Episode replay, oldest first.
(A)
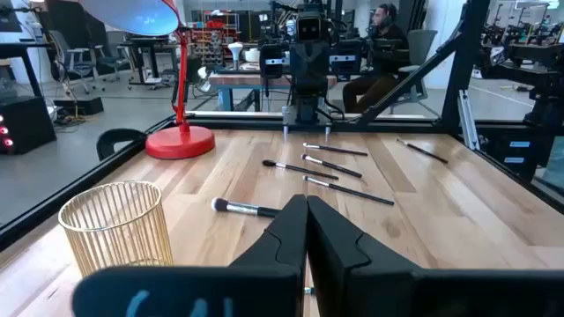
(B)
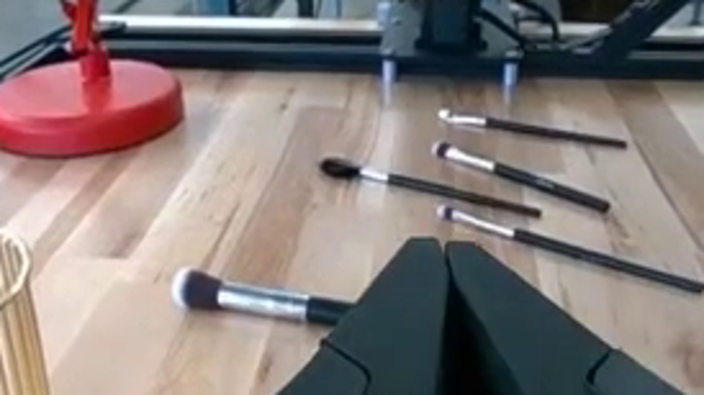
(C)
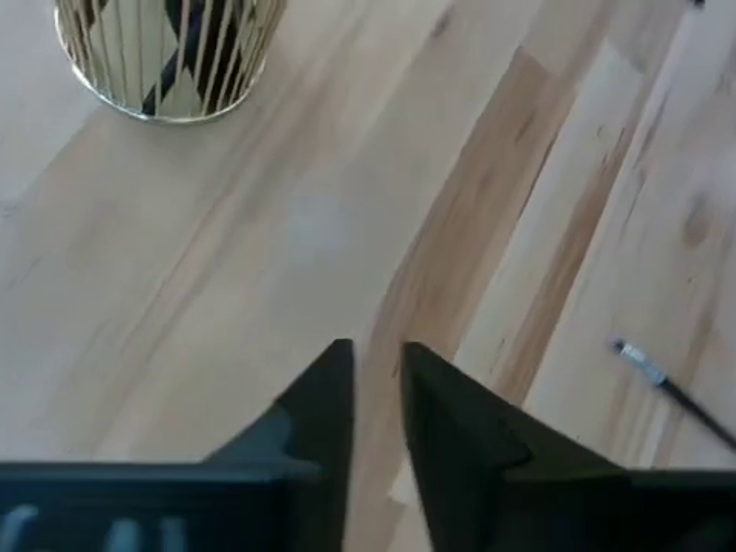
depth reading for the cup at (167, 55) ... 16 cm
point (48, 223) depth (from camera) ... 17 cm
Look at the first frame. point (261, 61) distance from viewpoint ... 57 cm
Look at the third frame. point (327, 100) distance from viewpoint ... 22 cm
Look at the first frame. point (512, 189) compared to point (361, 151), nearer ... point (512, 189)
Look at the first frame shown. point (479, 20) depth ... 61 cm
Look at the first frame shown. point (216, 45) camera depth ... 413 cm
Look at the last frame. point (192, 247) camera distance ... 19 cm
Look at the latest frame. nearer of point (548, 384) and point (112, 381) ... point (112, 381)
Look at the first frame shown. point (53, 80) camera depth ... 398 cm
